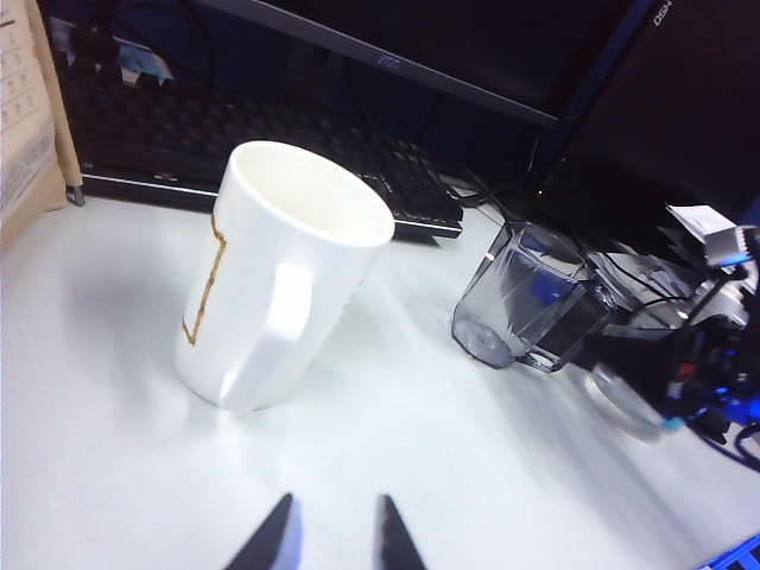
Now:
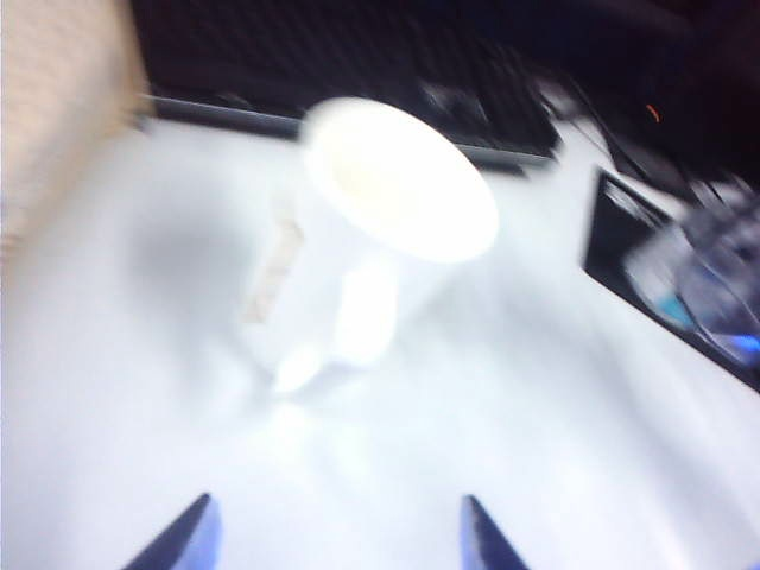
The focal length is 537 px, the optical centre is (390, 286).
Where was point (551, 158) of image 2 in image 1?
[458, 229]
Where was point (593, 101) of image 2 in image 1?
[492, 191]
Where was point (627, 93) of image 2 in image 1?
[517, 178]
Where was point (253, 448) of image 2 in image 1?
[190, 459]
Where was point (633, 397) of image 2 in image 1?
[552, 417]
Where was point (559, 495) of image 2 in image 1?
[491, 498]
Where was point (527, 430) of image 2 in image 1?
[456, 444]
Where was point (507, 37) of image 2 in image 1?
[409, 137]
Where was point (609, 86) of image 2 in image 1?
[502, 175]
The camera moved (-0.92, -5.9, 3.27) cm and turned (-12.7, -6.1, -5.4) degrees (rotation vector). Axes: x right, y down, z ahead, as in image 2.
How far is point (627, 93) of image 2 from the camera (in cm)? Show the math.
Same point in image 1: (517, 178)
Lens distortion: small
With the camera's turn undone = (517, 178) rotated by (12.7, 6.1, 5.4) degrees = (608, 57)
Parallax in y = 57 - 93 = -36 px
Pixels from centre = 57 - 286 = -229 px
Depth = (focal length * move down - pixels from centre * move ahead) / parallax = (537 * (-5.9) - (-229) * 3.27) / (-36) = (-3168.3 - (-748.83)) / (-36) = -2419.47 / (-36) = 67.2 cm
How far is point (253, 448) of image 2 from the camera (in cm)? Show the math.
Same point in image 1: (190, 459)
Lens distortion: small
With the camera's turn undone = (190, 459) rotated by (12.7, 6.1, 5.4) degrees = (251, 316)
Parallax in y = 316 - 448 = -132 px
Pixels from centre = 316 - 286 = 30 px
Depth = (focal length * move down - pixels from centre * move ahead) / parallax = (537 * (-5.9) - 30 * 3.27) / (-132) = (-3168.3 - 98.1) / (-132) = -3266.4 / (-132) = 24.7 cm
